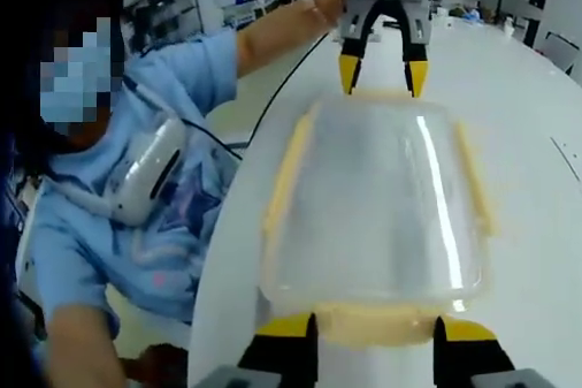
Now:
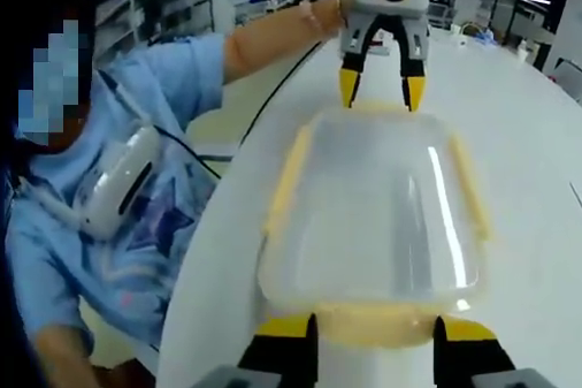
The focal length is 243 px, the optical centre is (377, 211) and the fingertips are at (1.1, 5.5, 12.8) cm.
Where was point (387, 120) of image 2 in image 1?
[388, 107]
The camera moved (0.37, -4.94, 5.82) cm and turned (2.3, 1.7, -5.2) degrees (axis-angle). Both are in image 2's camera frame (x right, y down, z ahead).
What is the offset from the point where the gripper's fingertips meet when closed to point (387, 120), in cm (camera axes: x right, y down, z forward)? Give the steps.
Same point in image 1: (388, 107)
Lens distortion: too large to triangulate
Depth by eye ≈ 26.7 cm
Right of the camera ≈ 1.1 cm
Down from the camera ≈ -10.6 cm
From the fingertips = (right, down, depth) − fingertips = (1.1, -10.6, 26.7) − (1.1, 5.5, 12.8) = (0.0, -16.1, 13.9) cm
Would the fingertips close on that exact spot? no
